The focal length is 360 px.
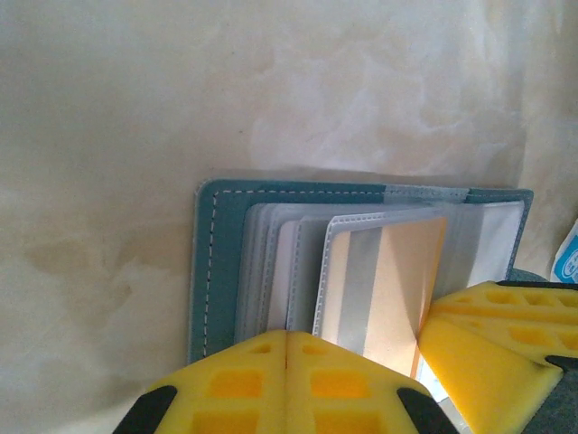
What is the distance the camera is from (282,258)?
0.284 feet

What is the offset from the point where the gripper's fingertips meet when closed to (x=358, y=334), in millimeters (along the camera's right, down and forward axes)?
(22, 1, 15)

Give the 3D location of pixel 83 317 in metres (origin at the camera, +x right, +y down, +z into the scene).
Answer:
(-0.042, 0.021, 0.075)

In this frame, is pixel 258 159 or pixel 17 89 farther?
pixel 258 159

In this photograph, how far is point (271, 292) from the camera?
0.088 metres

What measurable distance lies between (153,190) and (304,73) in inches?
1.79

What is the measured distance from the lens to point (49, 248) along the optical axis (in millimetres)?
68

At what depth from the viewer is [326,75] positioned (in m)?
0.090

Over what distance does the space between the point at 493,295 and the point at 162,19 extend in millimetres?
140

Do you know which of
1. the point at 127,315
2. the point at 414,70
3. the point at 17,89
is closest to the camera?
the point at 17,89

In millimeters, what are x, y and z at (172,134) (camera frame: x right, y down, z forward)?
(-23, -18, 74)

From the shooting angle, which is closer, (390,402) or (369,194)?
(390,402)

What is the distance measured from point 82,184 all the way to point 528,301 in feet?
0.491

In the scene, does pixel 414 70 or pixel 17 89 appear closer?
pixel 17 89

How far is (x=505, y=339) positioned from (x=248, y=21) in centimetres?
11.2

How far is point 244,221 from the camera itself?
0.288 feet

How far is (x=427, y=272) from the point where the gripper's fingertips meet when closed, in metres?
0.058

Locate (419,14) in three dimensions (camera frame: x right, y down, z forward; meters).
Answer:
(0.039, -0.059, 0.101)

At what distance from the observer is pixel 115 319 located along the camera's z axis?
0.079m

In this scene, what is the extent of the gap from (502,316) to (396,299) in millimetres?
42

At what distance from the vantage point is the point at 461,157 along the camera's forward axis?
5.21 inches

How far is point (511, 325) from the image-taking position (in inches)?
4.43

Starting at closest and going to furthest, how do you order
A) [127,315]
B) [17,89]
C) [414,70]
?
[17,89]
[127,315]
[414,70]

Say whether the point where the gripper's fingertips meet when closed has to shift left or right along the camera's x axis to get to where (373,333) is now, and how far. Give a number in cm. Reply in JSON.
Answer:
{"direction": "right", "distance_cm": 2.8}

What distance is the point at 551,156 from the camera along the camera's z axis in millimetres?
174

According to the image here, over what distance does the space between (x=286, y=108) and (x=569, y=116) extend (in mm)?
165

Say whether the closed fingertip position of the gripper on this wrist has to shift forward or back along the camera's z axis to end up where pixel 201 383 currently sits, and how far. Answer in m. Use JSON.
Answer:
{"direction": "back", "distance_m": 0.028}
